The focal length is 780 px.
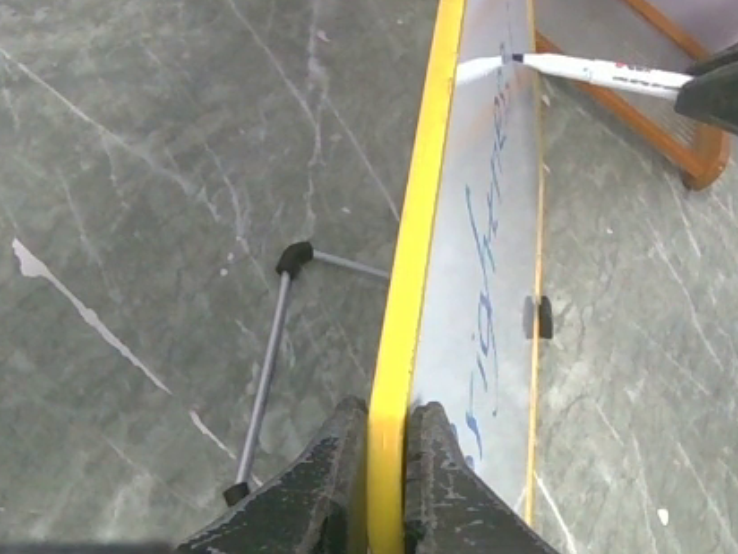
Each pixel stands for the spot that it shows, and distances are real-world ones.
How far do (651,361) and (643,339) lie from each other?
0.054 ft

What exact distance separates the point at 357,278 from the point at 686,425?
0.255 metres

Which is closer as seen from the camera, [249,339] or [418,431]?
[418,431]

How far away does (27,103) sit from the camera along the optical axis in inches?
15.93

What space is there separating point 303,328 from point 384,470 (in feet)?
1.015

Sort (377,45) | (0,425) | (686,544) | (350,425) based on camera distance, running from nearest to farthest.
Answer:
(350,425) → (0,425) → (686,544) → (377,45)

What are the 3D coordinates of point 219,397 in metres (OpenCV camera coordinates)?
(-0.071, 0.058, 0.373)

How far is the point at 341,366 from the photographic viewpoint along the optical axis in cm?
41.2

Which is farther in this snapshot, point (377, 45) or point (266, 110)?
point (377, 45)

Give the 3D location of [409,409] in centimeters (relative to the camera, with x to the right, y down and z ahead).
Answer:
(0.7, 2.2, 12.9)

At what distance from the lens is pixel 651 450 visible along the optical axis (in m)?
0.485

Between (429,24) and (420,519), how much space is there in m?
0.554

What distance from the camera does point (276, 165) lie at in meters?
0.458

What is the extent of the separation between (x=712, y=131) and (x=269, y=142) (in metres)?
0.415

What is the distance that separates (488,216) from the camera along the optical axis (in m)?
0.232

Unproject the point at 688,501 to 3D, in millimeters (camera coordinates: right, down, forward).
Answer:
(208, 145, 478)

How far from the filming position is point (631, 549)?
0.440 metres

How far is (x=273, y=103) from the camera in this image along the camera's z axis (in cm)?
48.1

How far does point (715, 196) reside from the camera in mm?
668

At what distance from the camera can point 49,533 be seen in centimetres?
31.3

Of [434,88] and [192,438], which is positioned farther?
[192,438]

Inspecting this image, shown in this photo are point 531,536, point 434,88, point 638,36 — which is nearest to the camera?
point 531,536

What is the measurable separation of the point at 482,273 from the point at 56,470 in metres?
0.210
